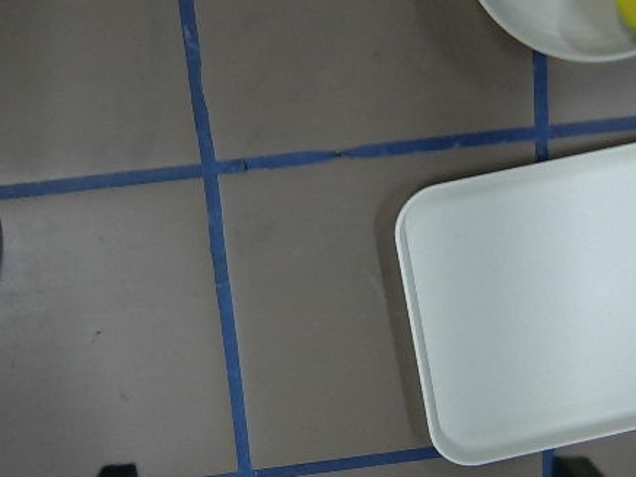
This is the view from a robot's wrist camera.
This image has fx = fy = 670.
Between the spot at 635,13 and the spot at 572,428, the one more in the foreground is the spot at 635,13.
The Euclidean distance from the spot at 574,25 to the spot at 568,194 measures 11.9 cm.
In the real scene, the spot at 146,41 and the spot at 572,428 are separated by 43.2 cm, point to point.
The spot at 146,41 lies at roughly 44.8 cm from the camera.
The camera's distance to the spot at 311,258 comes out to 49.1 cm.
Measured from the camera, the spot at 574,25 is 46.9 cm away.
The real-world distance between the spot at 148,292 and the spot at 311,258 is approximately 12.1 cm.
